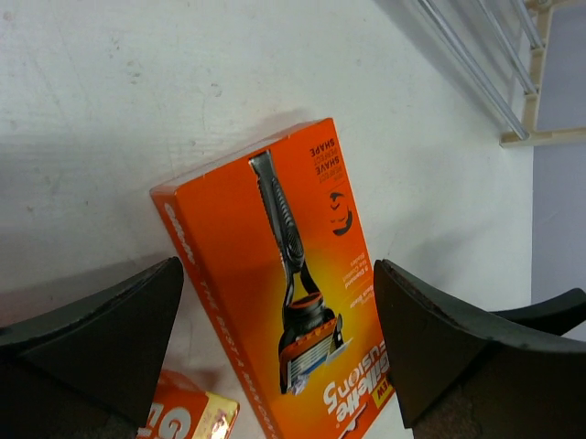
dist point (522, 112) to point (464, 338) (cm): 46
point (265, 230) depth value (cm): 17
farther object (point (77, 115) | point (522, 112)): point (522, 112)
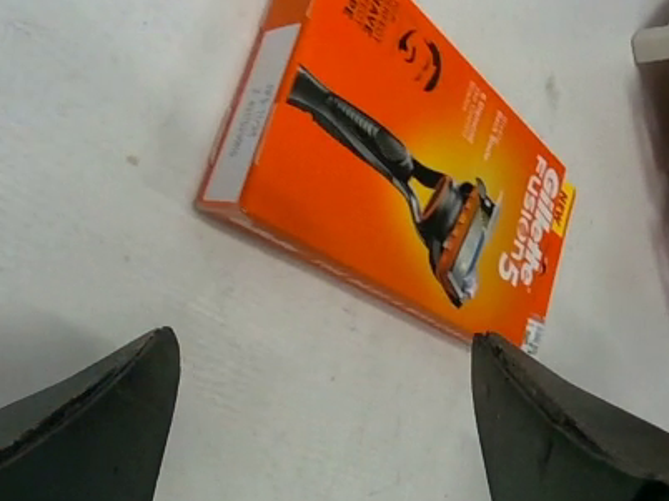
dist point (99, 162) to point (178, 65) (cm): 4
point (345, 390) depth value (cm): 26
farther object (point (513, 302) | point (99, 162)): point (513, 302)
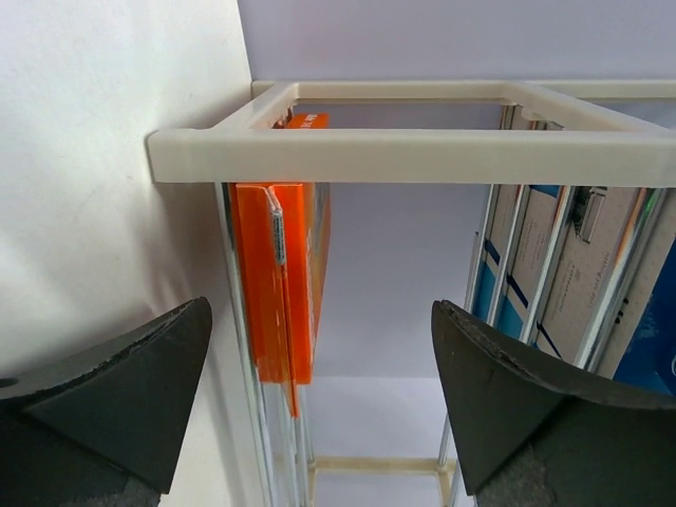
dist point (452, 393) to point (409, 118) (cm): 25
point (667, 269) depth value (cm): 16
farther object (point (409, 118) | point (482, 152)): point (409, 118)
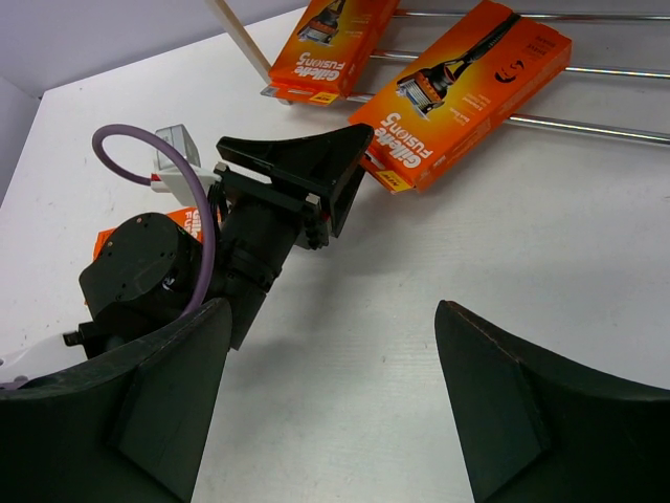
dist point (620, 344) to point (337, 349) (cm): 22
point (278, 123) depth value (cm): 51
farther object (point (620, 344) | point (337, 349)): point (337, 349)
